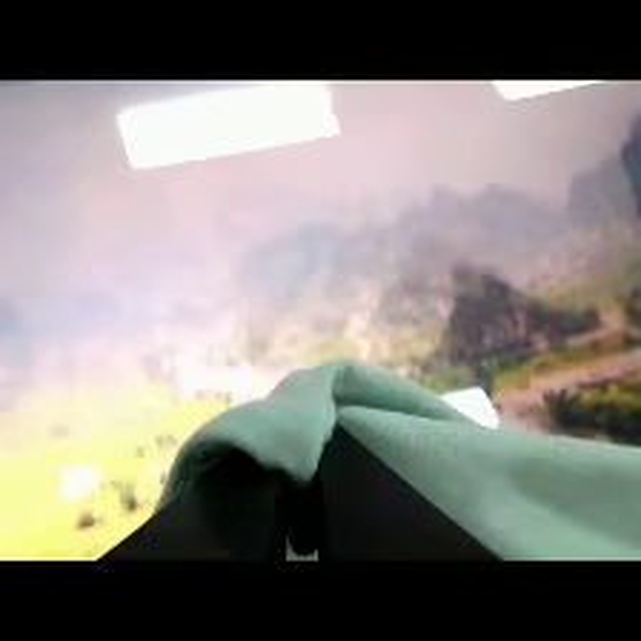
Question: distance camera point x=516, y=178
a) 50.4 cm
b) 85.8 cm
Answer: b) 85.8 cm

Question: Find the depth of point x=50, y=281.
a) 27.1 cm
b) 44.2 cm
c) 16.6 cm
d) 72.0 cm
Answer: d) 72.0 cm

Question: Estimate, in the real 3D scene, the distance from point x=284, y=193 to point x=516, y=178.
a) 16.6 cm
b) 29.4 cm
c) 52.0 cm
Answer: b) 29.4 cm

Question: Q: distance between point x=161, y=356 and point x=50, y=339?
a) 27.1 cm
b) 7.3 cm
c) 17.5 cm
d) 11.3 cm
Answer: d) 11.3 cm

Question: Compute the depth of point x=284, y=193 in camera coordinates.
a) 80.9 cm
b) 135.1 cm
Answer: a) 80.9 cm

